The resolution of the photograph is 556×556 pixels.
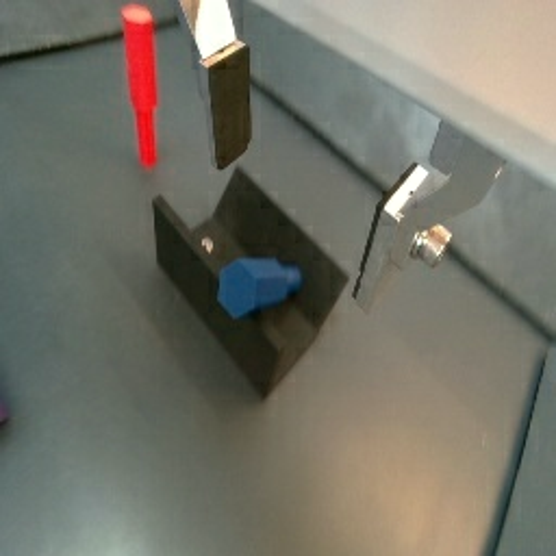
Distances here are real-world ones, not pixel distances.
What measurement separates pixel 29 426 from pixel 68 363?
1.32 inches

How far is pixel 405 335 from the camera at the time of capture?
0.281 m

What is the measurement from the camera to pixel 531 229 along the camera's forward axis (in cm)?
32.1

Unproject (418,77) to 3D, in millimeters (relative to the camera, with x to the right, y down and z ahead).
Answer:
(30, -31, 68)

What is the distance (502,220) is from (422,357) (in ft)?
0.490

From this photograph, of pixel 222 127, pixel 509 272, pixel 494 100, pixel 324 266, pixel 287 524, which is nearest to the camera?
pixel 494 100

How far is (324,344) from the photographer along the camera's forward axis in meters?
0.262

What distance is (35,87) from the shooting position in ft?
1.159

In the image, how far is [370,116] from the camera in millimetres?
383

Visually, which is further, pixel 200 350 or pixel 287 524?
pixel 200 350

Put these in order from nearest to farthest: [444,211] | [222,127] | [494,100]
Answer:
[494,100] → [444,211] → [222,127]

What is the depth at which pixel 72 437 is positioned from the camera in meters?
0.194

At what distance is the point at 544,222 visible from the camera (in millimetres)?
317

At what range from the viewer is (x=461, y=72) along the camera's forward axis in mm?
63

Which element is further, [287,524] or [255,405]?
[255,405]

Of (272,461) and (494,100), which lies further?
(272,461)

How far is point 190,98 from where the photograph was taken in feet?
1.311

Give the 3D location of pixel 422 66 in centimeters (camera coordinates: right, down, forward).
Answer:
(3.0, -3.2, 6.7)

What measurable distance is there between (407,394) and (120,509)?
0.198 metres

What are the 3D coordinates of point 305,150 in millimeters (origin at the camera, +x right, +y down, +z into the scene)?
(39, -112, 392)

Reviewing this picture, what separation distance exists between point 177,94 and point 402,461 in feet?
1.207

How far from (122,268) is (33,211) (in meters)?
0.085

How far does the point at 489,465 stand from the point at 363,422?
0.303 feet
